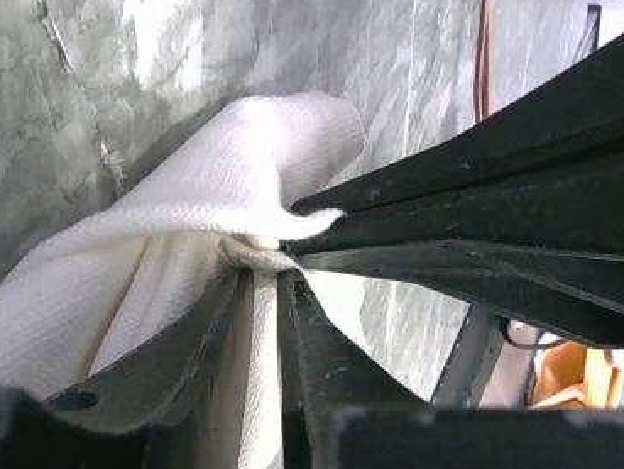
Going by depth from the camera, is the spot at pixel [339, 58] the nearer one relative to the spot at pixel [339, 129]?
No
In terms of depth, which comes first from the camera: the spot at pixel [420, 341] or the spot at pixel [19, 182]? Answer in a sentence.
In the comparison between the spot at pixel [420, 341] and the spot at pixel [19, 182], the closer to the camera is the spot at pixel [19, 182].
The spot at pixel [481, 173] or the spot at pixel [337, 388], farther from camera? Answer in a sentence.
Given the spot at pixel [481, 173] and the spot at pixel [337, 388], the farther one from the lens is the spot at pixel [481, 173].
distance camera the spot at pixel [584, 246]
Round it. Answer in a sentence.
The camera is separated from the spot at pixel [584, 246] by 11 cm.
